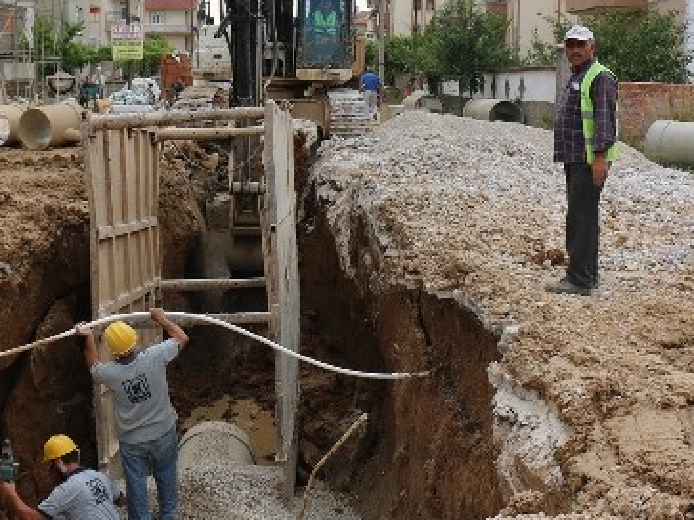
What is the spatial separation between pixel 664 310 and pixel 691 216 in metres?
3.77

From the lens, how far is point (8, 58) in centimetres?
3680

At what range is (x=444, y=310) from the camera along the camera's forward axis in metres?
8.37

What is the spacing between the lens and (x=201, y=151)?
16.9 meters

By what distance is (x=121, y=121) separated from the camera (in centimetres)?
1014

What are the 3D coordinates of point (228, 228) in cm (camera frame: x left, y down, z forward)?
(150, -40, 1419)

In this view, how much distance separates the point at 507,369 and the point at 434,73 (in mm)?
33002

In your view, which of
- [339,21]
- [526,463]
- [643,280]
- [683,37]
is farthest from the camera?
[683,37]

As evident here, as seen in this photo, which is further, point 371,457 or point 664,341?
point 371,457

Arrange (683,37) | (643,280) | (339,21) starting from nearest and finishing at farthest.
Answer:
(643,280) → (339,21) → (683,37)

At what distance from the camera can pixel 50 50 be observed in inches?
1621

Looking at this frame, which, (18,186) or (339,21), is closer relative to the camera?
(18,186)

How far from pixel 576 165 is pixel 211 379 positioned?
7022 millimetres

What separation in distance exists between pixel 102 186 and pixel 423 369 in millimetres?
3342

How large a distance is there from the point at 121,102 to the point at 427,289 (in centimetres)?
2279

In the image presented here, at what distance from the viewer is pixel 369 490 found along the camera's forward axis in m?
9.83

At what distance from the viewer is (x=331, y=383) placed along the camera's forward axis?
1199 centimetres

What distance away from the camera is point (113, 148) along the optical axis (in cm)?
1010

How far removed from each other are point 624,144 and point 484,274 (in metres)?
10.6

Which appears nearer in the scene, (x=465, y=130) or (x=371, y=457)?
(x=371, y=457)

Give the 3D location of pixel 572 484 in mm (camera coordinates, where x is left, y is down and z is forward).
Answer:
(-973, 972, 5004)

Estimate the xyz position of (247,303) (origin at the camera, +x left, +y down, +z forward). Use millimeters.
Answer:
(1297, 561, 14642)

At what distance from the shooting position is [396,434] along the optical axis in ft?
30.7
